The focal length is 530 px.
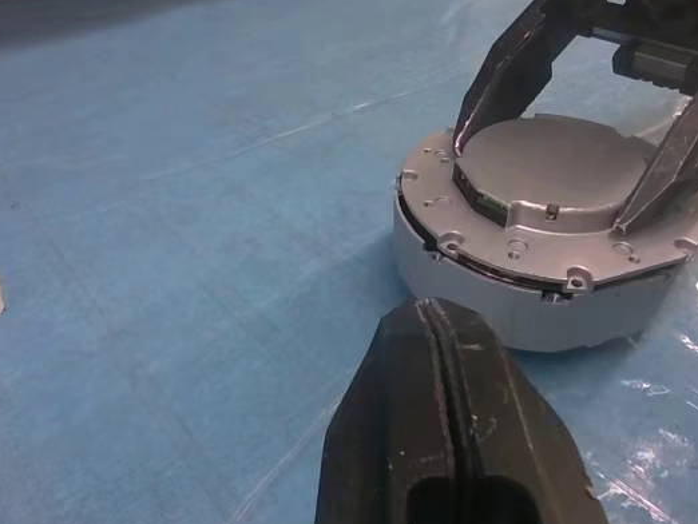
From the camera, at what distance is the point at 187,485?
140mm

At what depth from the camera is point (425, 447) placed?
60 mm

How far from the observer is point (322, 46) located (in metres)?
0.381

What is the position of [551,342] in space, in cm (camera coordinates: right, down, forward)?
(5.9, 2.4, 14.9)

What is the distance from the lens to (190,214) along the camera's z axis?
0.231m

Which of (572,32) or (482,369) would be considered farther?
(572,32)

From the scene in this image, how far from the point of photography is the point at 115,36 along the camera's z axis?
41.5 cm

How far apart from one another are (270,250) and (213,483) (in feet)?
0.308

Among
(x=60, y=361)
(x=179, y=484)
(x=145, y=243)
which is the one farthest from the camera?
(x=145, y=243)

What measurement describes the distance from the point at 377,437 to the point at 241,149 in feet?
0.760

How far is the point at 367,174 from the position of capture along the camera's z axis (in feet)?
0.814

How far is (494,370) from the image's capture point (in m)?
0.070

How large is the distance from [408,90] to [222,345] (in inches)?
8.27

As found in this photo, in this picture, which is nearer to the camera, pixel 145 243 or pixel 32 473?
pixel 32 473

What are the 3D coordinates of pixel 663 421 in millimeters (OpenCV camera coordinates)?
(94, 48, 150)

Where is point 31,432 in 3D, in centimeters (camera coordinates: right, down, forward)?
(-9.3, 5.0, 15.4)

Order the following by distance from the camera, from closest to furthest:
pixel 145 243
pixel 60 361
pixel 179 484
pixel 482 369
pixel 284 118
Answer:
pixel 482 369 < pixel 179 484 < pixel 60 361 < pixel 145 243 < pixel 284 118

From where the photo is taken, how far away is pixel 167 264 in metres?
0.208

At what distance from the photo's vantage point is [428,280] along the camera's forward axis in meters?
0.155

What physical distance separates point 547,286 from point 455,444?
0.276 feet

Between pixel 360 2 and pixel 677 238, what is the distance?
0.398m

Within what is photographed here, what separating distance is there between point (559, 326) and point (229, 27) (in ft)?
1.241
